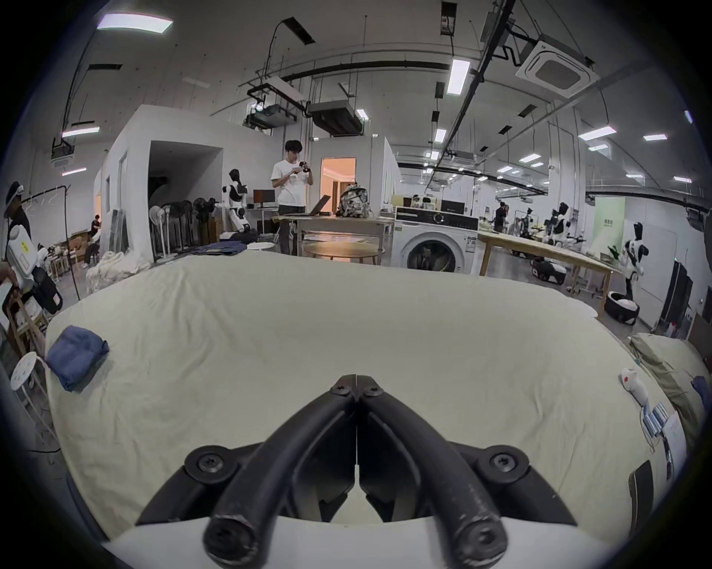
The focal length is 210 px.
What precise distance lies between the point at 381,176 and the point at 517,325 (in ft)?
20.440

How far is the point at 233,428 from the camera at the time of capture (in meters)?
0.208

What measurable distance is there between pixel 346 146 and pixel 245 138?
9.822ft

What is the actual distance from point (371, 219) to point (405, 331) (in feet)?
4.021

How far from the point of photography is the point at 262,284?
656mm

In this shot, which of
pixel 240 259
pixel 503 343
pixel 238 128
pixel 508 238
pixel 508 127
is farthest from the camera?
pixel 508 127

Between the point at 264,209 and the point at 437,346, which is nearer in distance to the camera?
the point at 437,346

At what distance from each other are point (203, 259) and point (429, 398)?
1.090 meters

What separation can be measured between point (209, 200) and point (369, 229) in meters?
3.973

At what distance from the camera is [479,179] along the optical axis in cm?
650.7

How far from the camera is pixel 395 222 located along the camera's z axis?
137.7 centimetres

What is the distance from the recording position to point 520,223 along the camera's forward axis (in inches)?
204.50

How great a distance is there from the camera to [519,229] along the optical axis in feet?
17.314

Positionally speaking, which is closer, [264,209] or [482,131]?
[264,209]

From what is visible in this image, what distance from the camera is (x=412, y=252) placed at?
4.709 ft

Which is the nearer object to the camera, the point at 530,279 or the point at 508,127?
the point at 530,279

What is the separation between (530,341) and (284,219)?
169.8 centimetres

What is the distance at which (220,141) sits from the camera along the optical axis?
137.94 inches

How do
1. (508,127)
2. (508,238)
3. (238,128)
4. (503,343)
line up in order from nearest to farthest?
(503,343)
(508,238)
(238,128)
(508,127)

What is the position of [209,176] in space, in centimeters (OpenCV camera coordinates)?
(-360.0, -266.3, 393.2)

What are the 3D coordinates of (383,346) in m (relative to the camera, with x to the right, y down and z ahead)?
(0.055, 0.124, 0.408)

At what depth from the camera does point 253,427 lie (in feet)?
0.715

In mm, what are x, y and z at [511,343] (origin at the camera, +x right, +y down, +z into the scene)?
(377, 142, 406)
